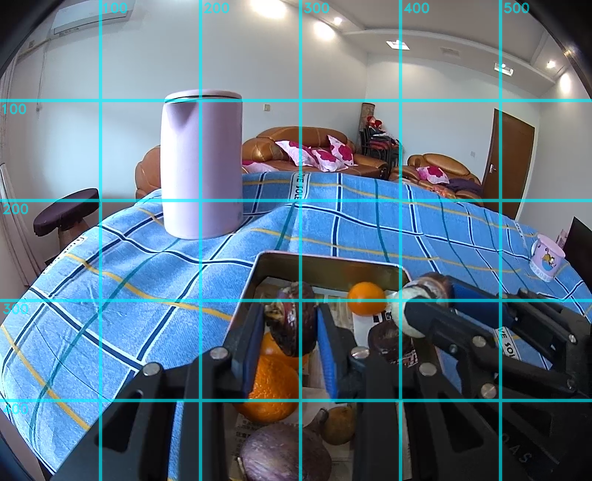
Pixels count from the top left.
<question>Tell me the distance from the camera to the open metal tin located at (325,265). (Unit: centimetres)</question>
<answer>Maybe 22.1 cm.</answer>
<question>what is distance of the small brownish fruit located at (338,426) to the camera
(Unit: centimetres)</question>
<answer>Looks like 10.5 cm.</answer>
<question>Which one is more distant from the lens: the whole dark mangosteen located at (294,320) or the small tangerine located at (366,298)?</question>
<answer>The small tangerine is farther.</answer>
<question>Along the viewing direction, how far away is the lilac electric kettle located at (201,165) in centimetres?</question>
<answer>Roughly 26.7 cm.</answer>
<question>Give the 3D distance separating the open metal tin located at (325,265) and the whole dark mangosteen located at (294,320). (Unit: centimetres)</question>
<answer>I'd say 11.9 cm.</answer>
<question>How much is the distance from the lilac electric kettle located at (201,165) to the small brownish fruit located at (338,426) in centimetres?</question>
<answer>It's about 31.0 cm.</answer>
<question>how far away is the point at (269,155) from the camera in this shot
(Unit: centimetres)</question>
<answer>I'd say 218.8 cm.</answer>
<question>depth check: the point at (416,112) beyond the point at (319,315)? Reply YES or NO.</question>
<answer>YES</answer>
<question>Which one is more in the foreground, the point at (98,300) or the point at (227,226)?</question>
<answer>Pretty sure it's the point at (98,300).</answer>
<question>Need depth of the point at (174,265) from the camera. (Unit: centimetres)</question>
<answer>The camera is 25.5 cm from the point at (174,265).</answer>
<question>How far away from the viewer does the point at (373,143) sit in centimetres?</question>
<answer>About 338.4 cm from the camera.</answer>
